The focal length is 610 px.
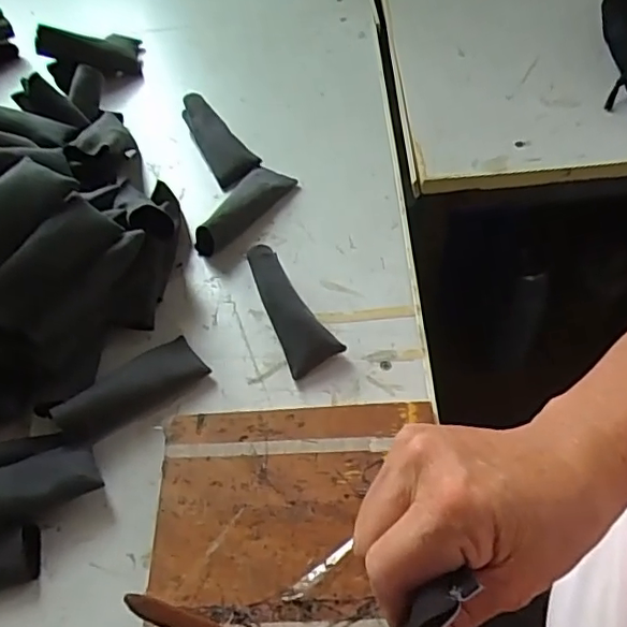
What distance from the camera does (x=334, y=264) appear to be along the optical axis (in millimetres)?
493

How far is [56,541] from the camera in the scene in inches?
15.20

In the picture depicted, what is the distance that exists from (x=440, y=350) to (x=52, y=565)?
73.7cm

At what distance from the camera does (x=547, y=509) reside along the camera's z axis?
0.208 metres

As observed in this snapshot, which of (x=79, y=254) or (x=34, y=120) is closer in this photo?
(x=79, y=254)

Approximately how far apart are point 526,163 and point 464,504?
0.405 metres

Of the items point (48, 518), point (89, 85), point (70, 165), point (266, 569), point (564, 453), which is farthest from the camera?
point (89, 85)

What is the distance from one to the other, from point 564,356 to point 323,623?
786 millimetres

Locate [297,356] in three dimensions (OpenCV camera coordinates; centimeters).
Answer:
(-1.1, 3.1, 43.3)

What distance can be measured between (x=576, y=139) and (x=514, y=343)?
498 millimetres

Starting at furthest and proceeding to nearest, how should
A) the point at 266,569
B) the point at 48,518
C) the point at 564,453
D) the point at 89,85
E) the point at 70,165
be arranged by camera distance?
the point at 89,85 → the point at 70,165 → the point at 48,518 → the point at 266,569 → the point at 564,453

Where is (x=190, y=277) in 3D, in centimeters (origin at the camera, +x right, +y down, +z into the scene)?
(-10.2, -3.0, 50.6)

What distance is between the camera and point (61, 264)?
419mm

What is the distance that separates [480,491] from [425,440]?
28 millimetres

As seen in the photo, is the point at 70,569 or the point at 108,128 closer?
the point at 70,569

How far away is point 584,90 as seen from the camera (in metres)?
0.575

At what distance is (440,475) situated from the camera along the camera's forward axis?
0.209 metres

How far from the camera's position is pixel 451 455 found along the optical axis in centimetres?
21.6

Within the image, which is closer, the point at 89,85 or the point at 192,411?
the point at 192,411

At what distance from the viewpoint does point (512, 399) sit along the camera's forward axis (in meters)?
1.056

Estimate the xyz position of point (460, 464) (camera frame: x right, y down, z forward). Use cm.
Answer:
(5.1, 5.3, 21.2)

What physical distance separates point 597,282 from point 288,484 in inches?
27.56

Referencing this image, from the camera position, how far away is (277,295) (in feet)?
1.465
